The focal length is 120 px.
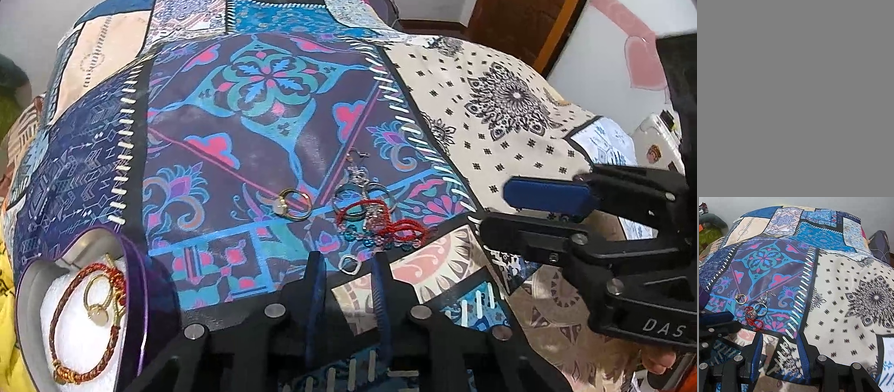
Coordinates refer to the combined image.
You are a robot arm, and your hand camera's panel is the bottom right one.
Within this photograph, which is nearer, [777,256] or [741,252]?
[777,256]

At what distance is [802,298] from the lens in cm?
18.3

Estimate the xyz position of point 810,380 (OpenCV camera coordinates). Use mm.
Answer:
(11, 54, 61)

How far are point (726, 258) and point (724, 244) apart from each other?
306 mm

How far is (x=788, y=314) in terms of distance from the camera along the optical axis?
165 millimetres

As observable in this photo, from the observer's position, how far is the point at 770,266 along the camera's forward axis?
0.213m

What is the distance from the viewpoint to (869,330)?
10.8 cm

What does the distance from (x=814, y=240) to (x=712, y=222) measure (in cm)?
153.7

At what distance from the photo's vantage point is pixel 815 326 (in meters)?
0.157

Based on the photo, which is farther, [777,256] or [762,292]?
[777,256]

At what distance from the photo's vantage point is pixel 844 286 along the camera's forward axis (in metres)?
0.187

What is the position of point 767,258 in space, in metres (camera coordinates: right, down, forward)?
(-0.057, -0.076, 0.227)

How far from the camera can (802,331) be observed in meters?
0.151

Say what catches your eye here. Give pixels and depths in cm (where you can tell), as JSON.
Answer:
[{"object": "gold ring", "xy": [741, 298]}, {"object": "purple box", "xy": [700, 295], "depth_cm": 16.4}]

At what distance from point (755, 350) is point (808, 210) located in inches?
29.91

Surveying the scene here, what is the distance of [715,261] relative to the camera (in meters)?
0.256

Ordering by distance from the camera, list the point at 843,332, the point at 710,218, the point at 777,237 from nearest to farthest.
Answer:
the point at 843,332
the point at 777,237
the point at 710,218

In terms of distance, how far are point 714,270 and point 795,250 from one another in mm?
205
